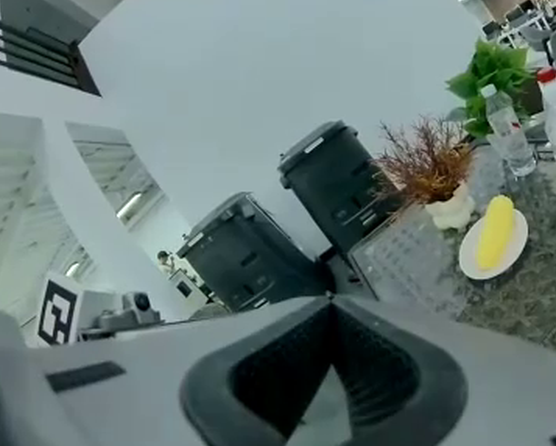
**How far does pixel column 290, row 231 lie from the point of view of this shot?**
About 2.05 m from the camera.

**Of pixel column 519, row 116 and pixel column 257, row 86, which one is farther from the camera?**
Farther: pixel column 257, row 86

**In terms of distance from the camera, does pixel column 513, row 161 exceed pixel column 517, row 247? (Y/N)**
Y

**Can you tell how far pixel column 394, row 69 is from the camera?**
1.66 m or so.

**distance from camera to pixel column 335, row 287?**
Depth: 1.72 m.

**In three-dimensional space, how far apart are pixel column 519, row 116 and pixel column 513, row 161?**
That's roughly 0.11 m.

